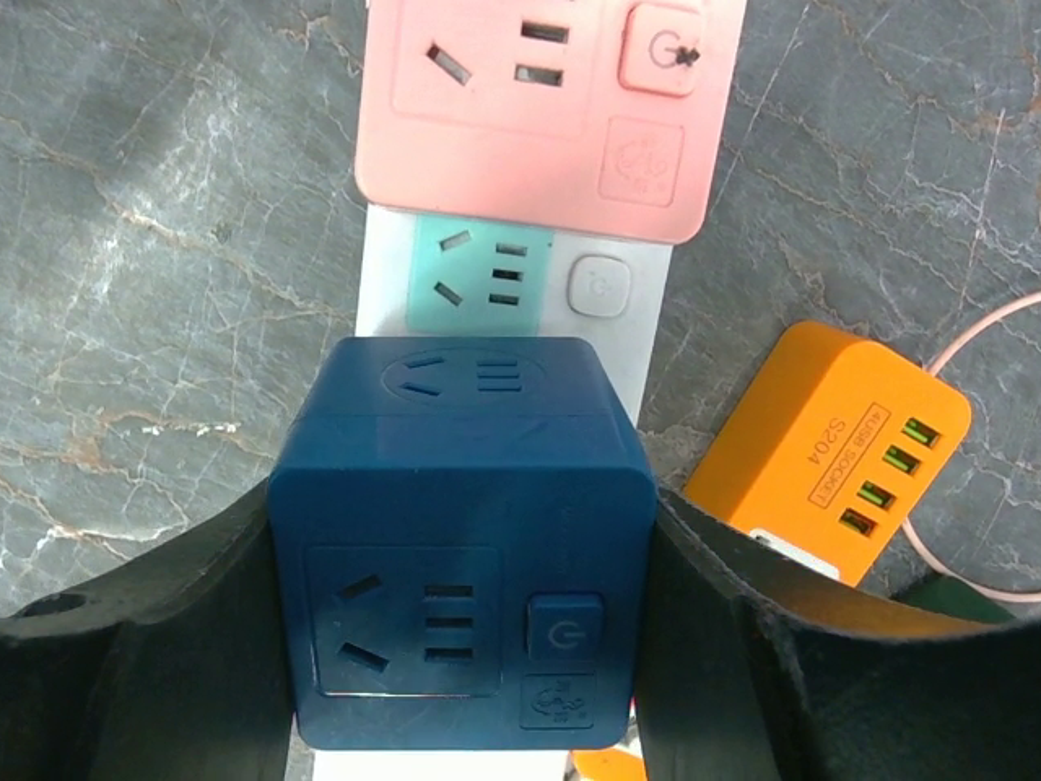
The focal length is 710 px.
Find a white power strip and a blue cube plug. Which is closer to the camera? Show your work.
White power strip: at (607, 272), depth ~ 17.8 cm
Blue cube plug: at (459, 492), depth ~ 10.5 cm
Compare the depths: 10.5 < 17.8
Closer: blue cube plug
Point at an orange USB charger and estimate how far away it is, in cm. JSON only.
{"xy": [838, 440], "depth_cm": 19.8}
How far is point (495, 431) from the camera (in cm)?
11.4
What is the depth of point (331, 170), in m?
0.19
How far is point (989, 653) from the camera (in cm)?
4.4
